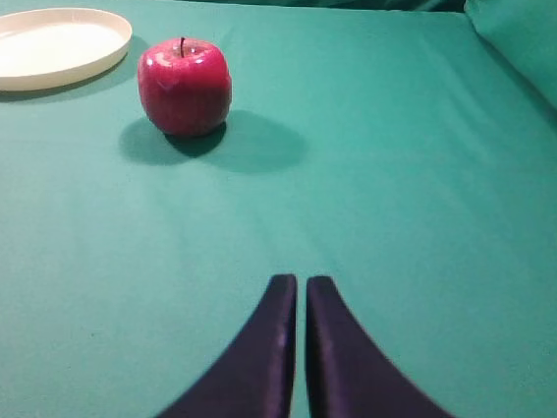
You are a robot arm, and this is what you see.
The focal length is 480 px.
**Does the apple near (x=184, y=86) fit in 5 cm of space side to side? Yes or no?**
No.

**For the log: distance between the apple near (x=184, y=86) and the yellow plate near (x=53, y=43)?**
27.7 cm.

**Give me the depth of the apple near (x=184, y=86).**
37.0 cm.

